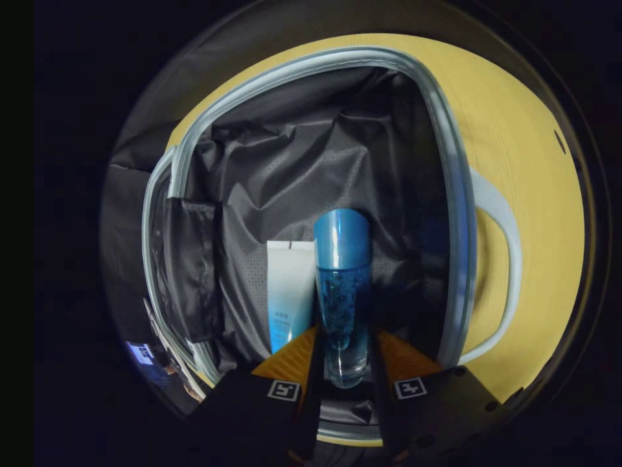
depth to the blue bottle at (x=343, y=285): 12.8 centimeters.
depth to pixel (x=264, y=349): 19.9 centimeters.
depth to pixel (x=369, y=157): 16.3 centimeters.
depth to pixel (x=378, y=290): 14.8 centimeters.
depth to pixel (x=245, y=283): 21.2 centimeters.
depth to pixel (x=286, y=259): 18.0 centimeters.
